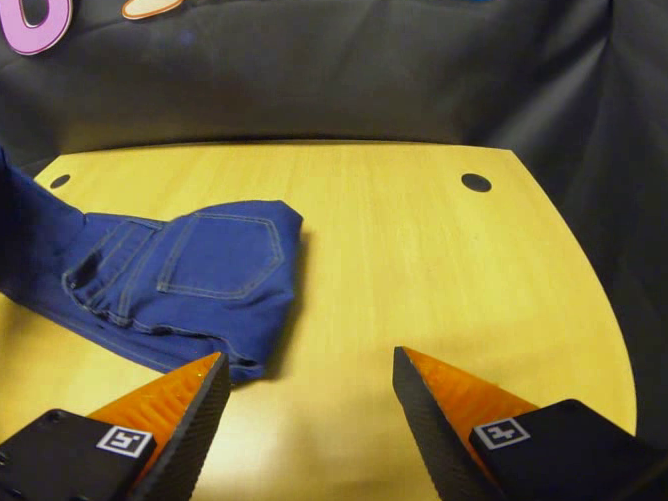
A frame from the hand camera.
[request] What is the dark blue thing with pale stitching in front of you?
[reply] It is a denim garment, folded up with a back pocket showing.
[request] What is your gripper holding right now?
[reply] Nothing, it's open and empty.
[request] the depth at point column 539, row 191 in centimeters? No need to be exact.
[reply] About 51 cm
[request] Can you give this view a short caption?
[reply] Folded blue denim on a wooden table
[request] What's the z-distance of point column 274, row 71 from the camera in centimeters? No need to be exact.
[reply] About 44 cm
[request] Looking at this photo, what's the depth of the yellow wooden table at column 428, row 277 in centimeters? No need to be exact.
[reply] About 38 cm
